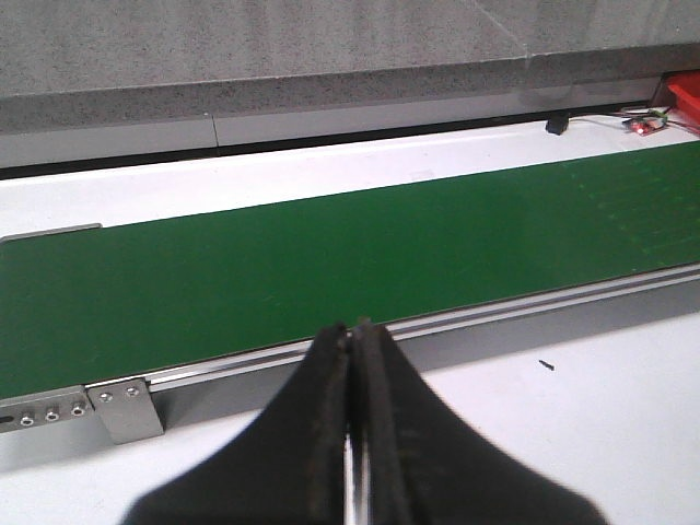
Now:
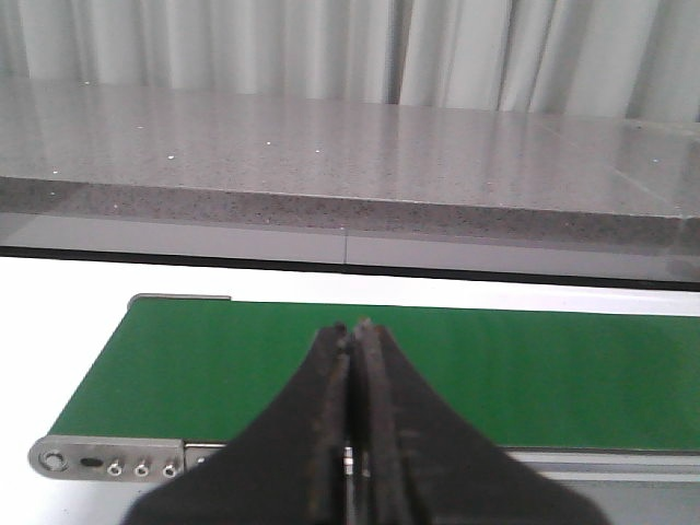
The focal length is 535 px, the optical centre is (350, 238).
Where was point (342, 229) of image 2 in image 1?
[206, 114]
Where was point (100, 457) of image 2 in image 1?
[10, 415]
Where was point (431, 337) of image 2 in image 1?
[299, 232]
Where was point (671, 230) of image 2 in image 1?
[518, 70]
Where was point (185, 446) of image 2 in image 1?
[86, 388]
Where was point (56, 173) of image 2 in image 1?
out of view
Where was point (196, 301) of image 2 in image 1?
[65, 234]
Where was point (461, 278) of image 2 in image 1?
[334, 141]
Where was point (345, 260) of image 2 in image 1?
[216, 143]
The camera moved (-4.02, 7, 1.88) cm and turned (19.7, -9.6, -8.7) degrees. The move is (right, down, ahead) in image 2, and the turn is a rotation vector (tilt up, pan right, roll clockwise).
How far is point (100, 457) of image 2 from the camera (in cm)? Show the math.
Match in image 1: (10, 415)
Lens distortion: small
With the camera's turn undone = (10, 415) rotated by (-19.7, 9.6, 8.7) degrees = (43, 567)
Parallax in y = 567 − 457 = 110 px
Pixels from centre = 567 − 238 = 329 px
Depth = (focal length × move down − pixels from centre × move ahead) / parallax = (535 × 7 − 329 × 1.88) / 110 = (3745 − 618.52) / 110 = 3126.48 / 110 = 28.4 cm
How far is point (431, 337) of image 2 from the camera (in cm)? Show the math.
Match in image 1: (299, 232)
Lens distortion: small
With the camera's turn undone = (299, 232) rotated by (-19.7, 9.6, 8.7) degrees = (376, 421)
Parallax in y = 421 − 337 = 84 px
Pixels from centre = 421 − 238 = 183 px
Depth = (focal length × move down − pixels from centre × move ahead) / parallax = (535 × 7 − 183 × 1.88) / 84 = (3745 − 344.04) / 84 = 3400.96 / 84 = 40.5 cm
